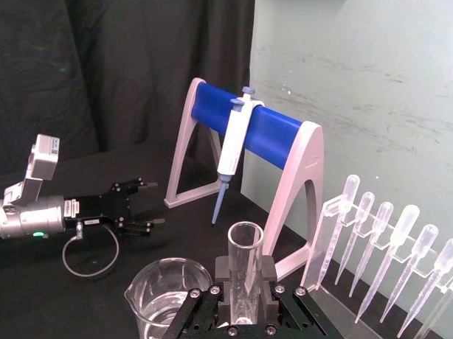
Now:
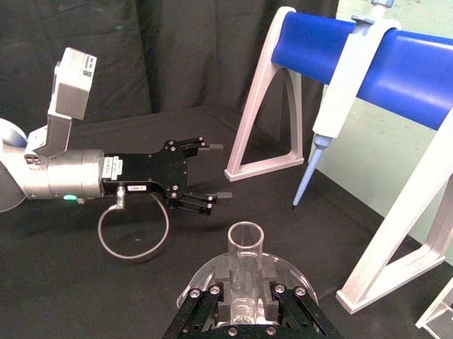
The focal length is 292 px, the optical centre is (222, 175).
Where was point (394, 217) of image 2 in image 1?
[269, 225]
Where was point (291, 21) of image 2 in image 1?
[201, 89]
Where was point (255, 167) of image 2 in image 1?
[189, 194]
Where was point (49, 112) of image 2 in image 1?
[26, 177]
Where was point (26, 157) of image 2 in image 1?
[4, 207]
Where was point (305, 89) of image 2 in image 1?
hidden
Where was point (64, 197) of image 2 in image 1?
[33, 234]
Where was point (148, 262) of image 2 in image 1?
[104, 278]
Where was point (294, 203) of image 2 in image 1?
[213, 222]
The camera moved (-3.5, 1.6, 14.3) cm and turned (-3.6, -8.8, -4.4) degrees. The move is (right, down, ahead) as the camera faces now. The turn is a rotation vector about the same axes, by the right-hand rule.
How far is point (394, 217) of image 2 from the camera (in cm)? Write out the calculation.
In image 1: (269, 225)
Lens distortion: small
Corrected for the turn = (269, 225) rotated by (3.6, 8.8, 4.4) degrees = (312, 213)
Disparity in x = 312 − 394 = -82 px
Pixels from centre = 312 − 222 = 90 px
Depth = (focal length × move right − pixels from centre × move ahead) / disparity = (292 × (-3.5) − 90 × 14.3) / (-82) = (-1022 − 1287) / (-82) = -2309 / (-82) = 28.2 cm
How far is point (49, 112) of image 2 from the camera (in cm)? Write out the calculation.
In image 1: (26, 177)
Lens distortion: small
Corrected for the turn = (26, 177) rotated by (3.6, 8.8, 4.4) degrees = (86, 147)
Disparity in x = 86 − 49 = 37 px
Pixels from centre = 86 − 222 = -136 px
Depth = (focal length × move right − pixels from centre × move ahead) / disparity = (292 × (-3.5) − (-136) × 14.3) / 37 = (-1022 − (-1944.8)) / 37 = 922.8 / 37 = 24.9 cm
